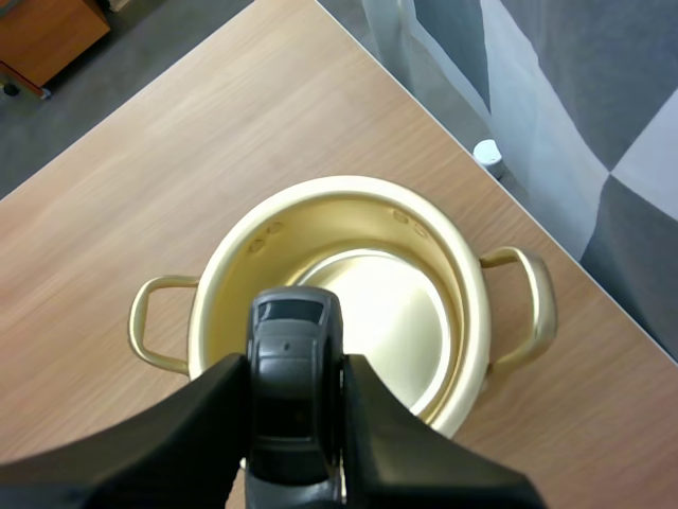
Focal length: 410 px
Question: Estimate the camera's range to the small dark grey toy car near column 296, row 371. [cm]
Answer: 10.0 cm, roughly.

Question: farther from camera: the pot near column 350, row 306 or the spot at column 28, row 91?
Answer: Probably the spot at column 28, row 91.

Question: Is the spot at column 129, row 138 or the spot at column 618, row 295 the nearer one?
Answer: That's the spot at column 618, row 295.

Question: What's the camera depth reading for the spot at column 239, row 99? [cm]
Answer: 36.5 cm.

Question: Length of the straight line joining the small dark grey toy car near column 296, row 371 and the spot at column 618, row 295? [cm]
Answer: That's roughly 21.4 cm.

Question: The spot at column 289, row 22 or the spot at column 61, row 57, farther from camera?
Answer: I'd go with the spot at column 61, row 57.

Question: How far from the camera would you say the spot at column 186, row 135 is? [cm]
Answer: Estimated at 37.4 cm.

Question: The pot near column 350, row 306 and the spot at column 186, row 135: distance? [cm]
Answer: That's roughly 23.4 cm.

